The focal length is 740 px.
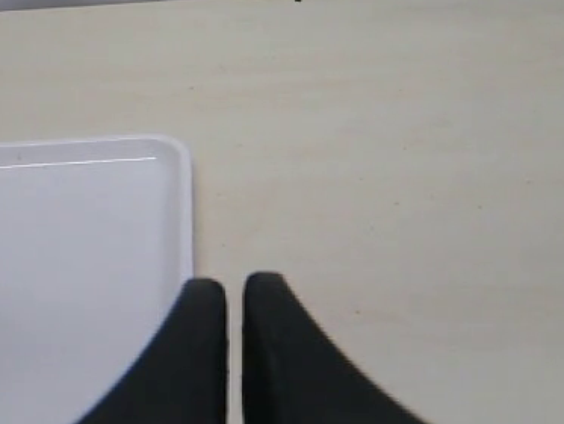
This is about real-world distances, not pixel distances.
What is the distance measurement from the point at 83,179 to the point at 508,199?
251 millimetres

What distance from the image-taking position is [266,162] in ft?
1.53

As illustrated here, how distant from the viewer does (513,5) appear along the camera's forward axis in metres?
0.65

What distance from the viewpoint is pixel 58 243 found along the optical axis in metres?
0.41

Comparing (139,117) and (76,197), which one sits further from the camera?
(139,117)

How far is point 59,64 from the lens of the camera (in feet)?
1.89

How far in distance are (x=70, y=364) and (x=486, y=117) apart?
1.032 feet

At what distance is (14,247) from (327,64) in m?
0.28

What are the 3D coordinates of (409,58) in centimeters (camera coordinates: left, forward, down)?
(-9.6, 57.6, -11.7)

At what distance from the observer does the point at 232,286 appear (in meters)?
0.38

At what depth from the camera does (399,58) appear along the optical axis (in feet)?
1.89

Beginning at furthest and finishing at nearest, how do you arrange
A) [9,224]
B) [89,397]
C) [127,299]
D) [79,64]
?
[79,64], [9,224], [127,299], [89,397]

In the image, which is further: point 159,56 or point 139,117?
point 159,56

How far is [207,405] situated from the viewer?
3.11 inches

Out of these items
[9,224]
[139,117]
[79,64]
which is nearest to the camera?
[9,224]

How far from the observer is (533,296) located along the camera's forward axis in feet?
1.25

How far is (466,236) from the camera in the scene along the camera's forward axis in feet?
1.36

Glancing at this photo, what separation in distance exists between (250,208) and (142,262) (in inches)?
2.87

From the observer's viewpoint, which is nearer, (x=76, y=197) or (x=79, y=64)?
(x=76, y=197)

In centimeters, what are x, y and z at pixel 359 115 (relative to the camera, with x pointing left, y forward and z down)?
(-5.2, 51.1, -6.5)

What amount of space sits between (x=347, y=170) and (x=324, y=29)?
0.665 feet

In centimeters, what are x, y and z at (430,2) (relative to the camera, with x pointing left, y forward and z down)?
(-12.8, 65.6, -18.3)
